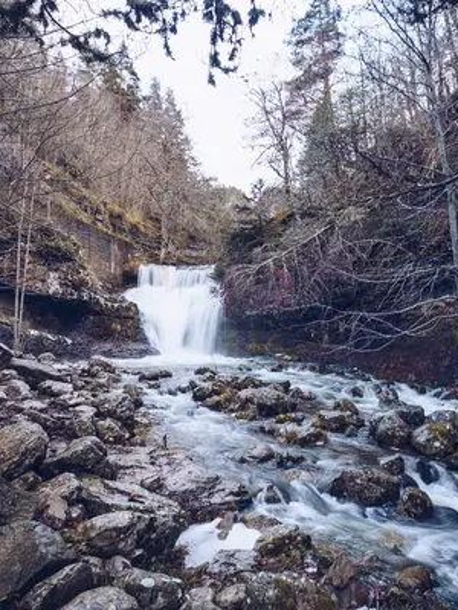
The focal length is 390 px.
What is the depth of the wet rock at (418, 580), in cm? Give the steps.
Endpoints: (395, 575), (436, 582)
Actual span ≈ 35.9 cm
Apparent span = √((436 − 395)² + (582 − 575)²) = 42 px
Depth = focal length × actual span / apparent span = 390 × 35.9 / 42 = 333.4 cm
